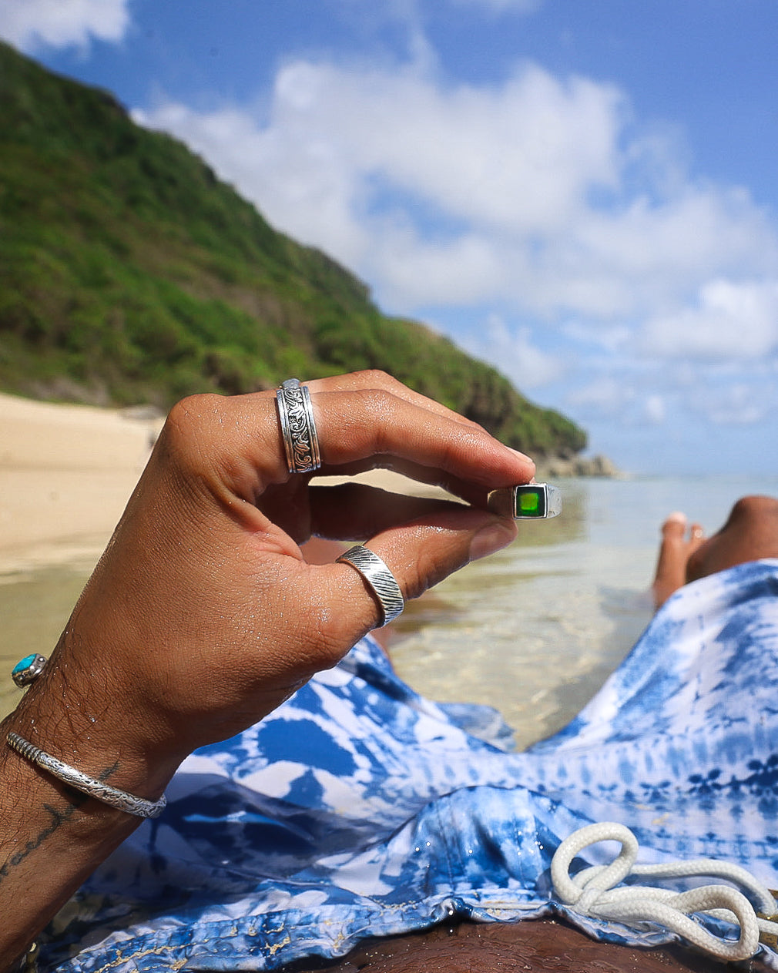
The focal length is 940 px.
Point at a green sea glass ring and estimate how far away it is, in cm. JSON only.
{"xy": [527, 501], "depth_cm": 27.9}
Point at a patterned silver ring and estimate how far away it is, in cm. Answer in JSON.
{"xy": [297, 427], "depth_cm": 25.5}
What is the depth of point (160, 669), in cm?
25.5
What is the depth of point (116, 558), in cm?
26.4
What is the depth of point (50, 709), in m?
0.267
